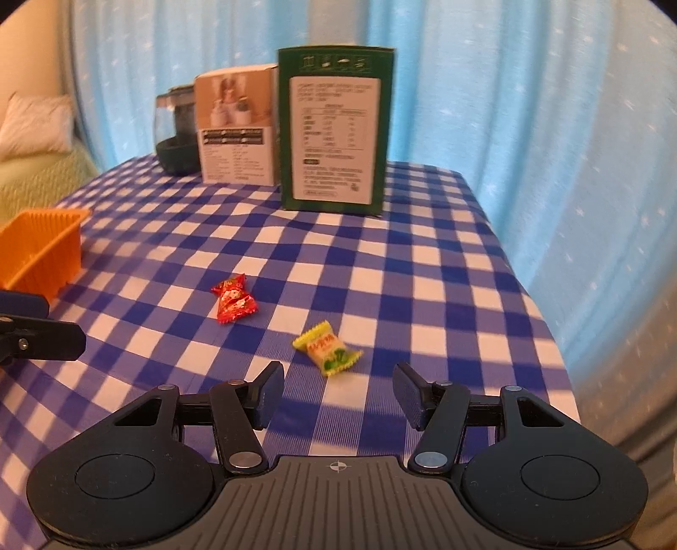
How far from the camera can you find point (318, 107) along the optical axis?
0.991 feet

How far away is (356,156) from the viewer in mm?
335

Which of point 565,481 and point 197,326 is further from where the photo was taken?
point 197,326

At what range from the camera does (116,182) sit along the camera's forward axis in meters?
0.506

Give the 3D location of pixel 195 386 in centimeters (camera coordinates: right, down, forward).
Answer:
(-9.9, 6.5, 19.9)

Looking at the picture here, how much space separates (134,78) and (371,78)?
1090 mm

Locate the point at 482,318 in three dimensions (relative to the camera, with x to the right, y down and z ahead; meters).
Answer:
(0.126, 0.022, 0.255)

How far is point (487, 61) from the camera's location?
1.329ft

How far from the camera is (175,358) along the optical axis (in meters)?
0.215

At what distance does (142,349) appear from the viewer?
0.219 meters

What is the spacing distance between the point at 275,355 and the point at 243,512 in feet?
0.608

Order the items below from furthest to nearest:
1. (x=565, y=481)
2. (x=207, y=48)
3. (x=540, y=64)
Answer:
(x=207, y=48) → (x=540, y=64) → (x=565, y=481)

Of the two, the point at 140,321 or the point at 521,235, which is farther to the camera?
the point at 521,235

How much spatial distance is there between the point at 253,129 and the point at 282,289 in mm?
274

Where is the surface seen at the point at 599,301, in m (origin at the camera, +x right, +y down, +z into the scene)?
(0.617, 0.019, 0.558)

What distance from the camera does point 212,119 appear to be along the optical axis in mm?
403

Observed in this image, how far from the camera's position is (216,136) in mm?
419

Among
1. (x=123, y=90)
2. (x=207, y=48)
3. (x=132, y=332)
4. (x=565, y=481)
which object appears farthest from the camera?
(x=123, y=90)

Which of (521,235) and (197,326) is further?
(521,235)

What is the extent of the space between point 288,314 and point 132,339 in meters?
0.138

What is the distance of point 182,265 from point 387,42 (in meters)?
0.603

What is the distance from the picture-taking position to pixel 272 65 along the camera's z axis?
14.21 inches

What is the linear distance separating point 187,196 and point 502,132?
0.595m
